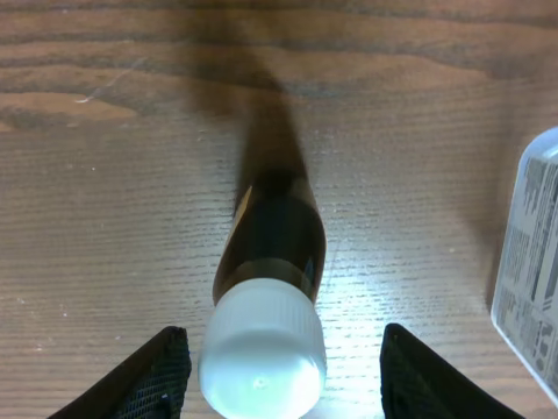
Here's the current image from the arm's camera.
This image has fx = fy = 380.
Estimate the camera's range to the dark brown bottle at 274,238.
0.122 m.
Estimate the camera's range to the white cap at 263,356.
0.080 m.
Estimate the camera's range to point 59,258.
0.198 m.
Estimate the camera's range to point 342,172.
0.184 m.
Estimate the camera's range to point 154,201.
0.188 m.
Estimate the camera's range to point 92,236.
0.194 m.
